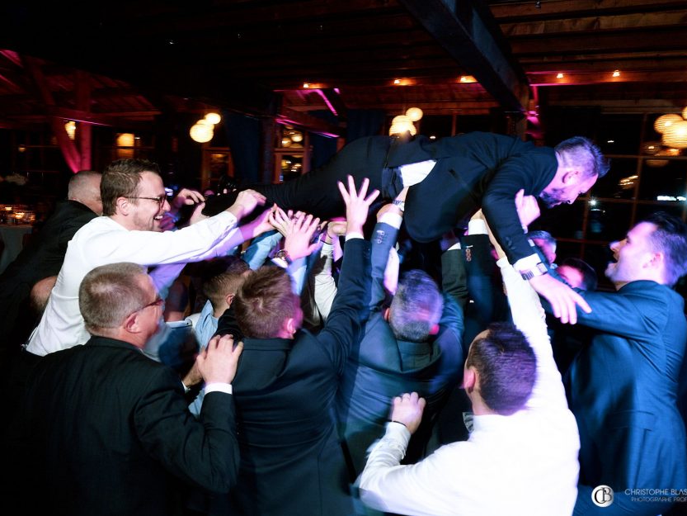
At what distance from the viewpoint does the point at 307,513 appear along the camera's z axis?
61.5 inches

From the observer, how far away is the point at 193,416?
4.33ft

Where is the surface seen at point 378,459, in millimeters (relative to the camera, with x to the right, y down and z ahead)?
(114, 662, 1460)

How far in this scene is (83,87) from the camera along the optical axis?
870cm

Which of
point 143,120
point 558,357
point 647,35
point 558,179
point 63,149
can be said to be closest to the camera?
point 558,179

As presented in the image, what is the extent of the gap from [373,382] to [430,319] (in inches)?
14.5

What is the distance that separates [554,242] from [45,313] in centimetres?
290

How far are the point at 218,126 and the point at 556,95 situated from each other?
7526 millimetres

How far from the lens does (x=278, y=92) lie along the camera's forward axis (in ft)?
20.8

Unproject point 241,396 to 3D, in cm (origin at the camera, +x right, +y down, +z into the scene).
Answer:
(-32, 44, 140)

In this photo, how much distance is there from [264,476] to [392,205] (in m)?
1.29

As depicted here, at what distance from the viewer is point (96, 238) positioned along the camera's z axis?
1.83m

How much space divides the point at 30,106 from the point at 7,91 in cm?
94

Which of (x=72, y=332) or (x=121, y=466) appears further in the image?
(x=72, y=332)

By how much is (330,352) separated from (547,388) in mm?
713

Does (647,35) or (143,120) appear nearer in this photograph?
(647,35)

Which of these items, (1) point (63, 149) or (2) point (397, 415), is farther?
(1) point (63, 149)

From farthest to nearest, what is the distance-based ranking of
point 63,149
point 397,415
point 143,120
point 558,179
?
point 143,120, point 63,149, point 558,179, point 397,415

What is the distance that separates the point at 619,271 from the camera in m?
1.84

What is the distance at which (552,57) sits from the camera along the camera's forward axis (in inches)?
188

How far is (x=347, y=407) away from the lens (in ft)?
6.46

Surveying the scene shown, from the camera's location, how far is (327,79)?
19.3 feet

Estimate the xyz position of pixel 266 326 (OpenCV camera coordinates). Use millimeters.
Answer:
(-257, 230, 1488)
